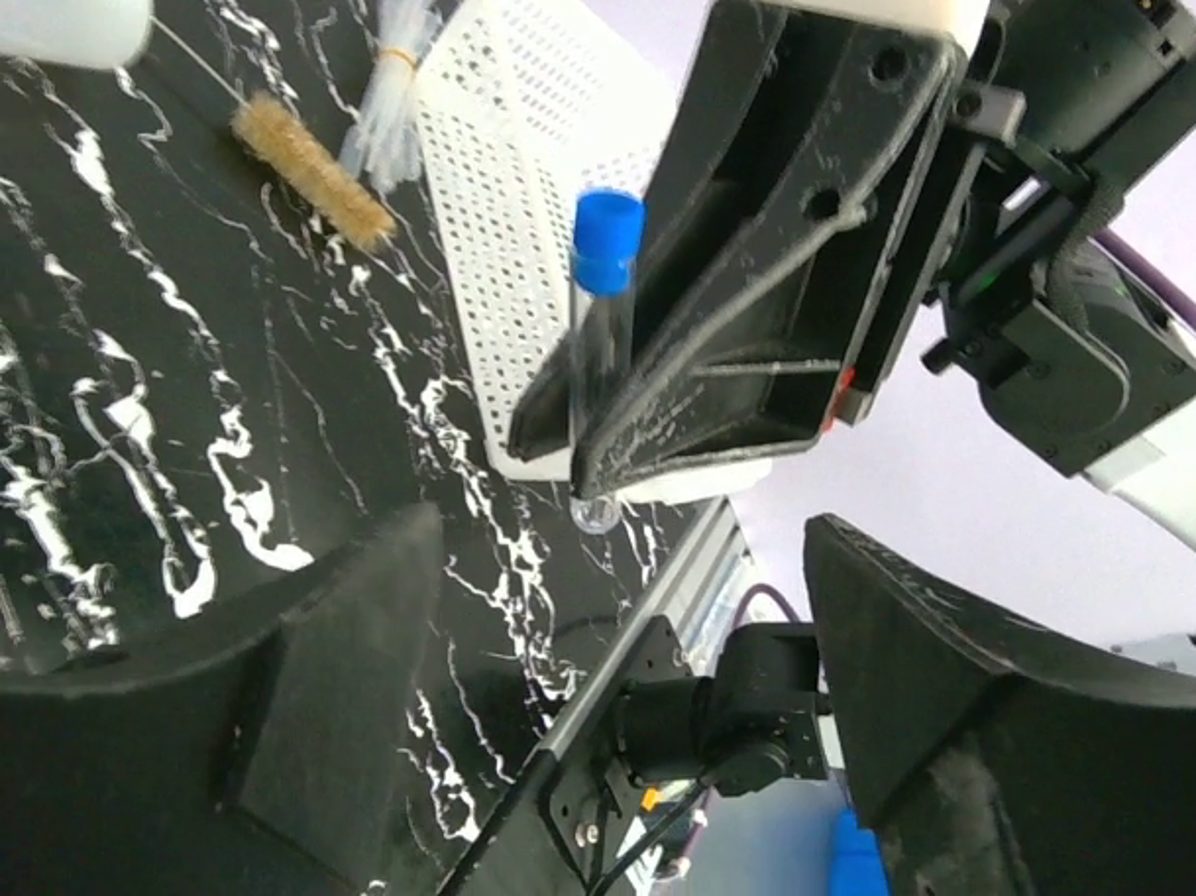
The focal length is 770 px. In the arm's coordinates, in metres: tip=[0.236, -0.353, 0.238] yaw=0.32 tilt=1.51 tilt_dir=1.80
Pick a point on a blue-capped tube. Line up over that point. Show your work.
Blue-capped tube: pixel (609, 232)
Spot straight below the gripper: (58, 693)
Offset right in the picture: about -0.036 m (measured in the arm's xy plane; from this camera angle, the point appears right of the landing spot)
Offset up in the picture: about 0.037 m
Picture right, in the arm's axes = (cos(yaw), sin(yaw)) = (cos(0.32), sin(0.32)) = (0.949, 0.315)
Picture up, in the arm's axes = (-sin(yaw), cos(yaw)) = (-0.315, 0.949)
Move = offset right * picture right + offset up * picture up = -0.036 * (0.949, 0.315) + 0.037 * (-0.315, 0.949) = (-0.046, 0.024) m
New position = tip + move = (0.236, -0.353) + (-0.046, 0.024) = (0.190, -0.329) m
Length of the move = sqrt((-0.046)^2 + 0.024^2) = 0.052 m
Lined up to begin with (within 0.02 m)? 0.052 >= 0.02, so no
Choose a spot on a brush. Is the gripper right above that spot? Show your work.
Brush: pixel (277, 138)
Spot straight below the gripper: (58, 693)
Offset right in the picture: about -0.014 m (measured in the arm's xy plane; from this camera angle, the point appears right of the landing spot)
Offset up in the picture: about 0.265 m
Picture right, in the arm's axes = (cos(yaw), sin(yaw)) = (cos(0.32), sin(0.32)) = (0.949, 0.315)
Picture up, in the arm's axes = (-sin(yaw), cos(yaw)) = (-0.315, 0.949)
Move = offset right * picture right + offset up * picture up = -0.014 * (0.949, 0.315) + 0.265 * (-0.315, 0.949) = (-0.097, 0.247) m
New position = tip + move = (0.236, -0.353) + (-0.097, 0.247) = (0.139, -0.106) m
Length of the move = sqrt((-0.097)^2 + 0.247^2) = 0.265 m
Lined up (within 0.02 m)? 0.265 >= 0.02, so no
